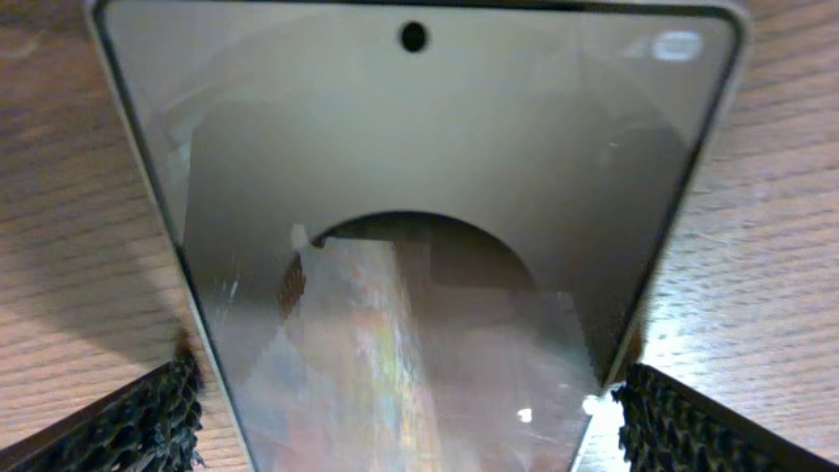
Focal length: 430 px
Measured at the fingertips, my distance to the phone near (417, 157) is 5.5 centimetres.
